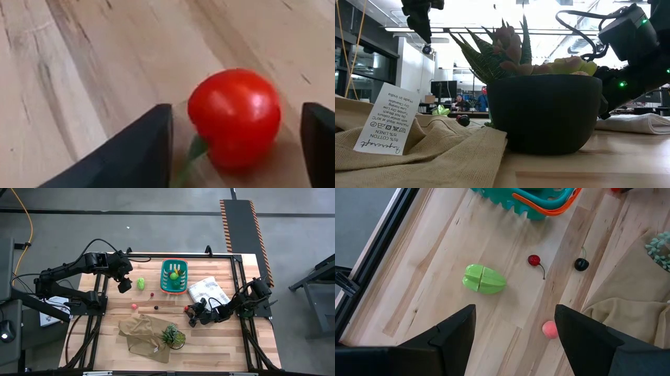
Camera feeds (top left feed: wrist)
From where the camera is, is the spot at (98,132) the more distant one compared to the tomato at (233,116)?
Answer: Yes.
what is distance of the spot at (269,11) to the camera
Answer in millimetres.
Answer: It's roughly 141 mm from the lens.
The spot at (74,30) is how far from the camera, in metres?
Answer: Estimated at 0.150 m.
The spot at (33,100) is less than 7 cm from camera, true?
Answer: No.
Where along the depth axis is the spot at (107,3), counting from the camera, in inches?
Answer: I'd say 6.1 in.
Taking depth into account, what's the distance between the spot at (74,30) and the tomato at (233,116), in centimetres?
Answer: roughly 8.0 cm
